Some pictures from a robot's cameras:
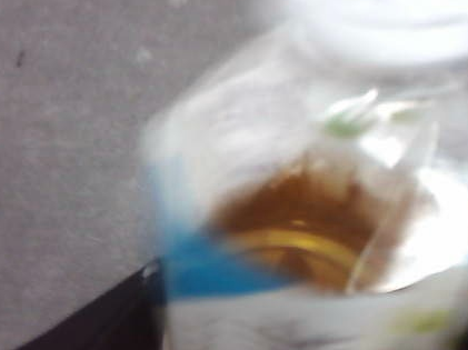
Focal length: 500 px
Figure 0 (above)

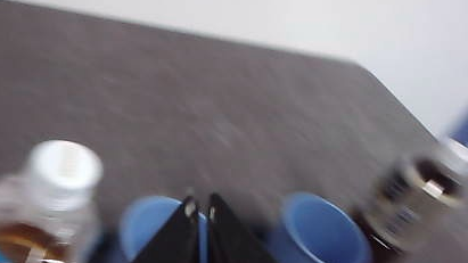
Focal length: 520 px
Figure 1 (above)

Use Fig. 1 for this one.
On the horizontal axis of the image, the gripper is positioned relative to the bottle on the left.
